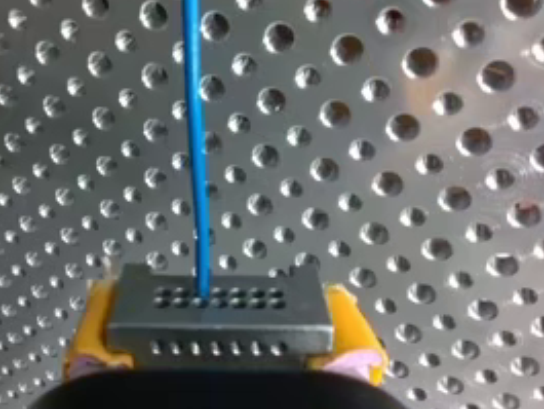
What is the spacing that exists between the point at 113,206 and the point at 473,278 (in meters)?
0.134

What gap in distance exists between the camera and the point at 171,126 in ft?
0.691

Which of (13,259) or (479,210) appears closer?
(479,210)

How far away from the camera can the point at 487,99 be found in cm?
17.8

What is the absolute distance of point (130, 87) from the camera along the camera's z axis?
207 millimetres

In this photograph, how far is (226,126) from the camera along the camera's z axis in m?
0.205

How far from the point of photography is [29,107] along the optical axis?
0.730 ft

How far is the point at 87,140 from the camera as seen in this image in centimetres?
22.7

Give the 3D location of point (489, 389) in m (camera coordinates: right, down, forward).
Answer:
(0.080, 0.068, 0.236)

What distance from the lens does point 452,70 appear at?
0.177 metres

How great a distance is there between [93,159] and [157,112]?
0.037m

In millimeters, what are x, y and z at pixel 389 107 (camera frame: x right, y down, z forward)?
(34, -28, 187)

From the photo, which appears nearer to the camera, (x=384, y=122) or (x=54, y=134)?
(x=384, y=122)

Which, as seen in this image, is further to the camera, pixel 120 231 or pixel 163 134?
pixel 120 231

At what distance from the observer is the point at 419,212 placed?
0.205 metres

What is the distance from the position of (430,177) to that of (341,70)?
0.043 m

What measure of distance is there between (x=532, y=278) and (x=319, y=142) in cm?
8.0

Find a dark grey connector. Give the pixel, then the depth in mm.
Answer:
(220, 313), 112 mm
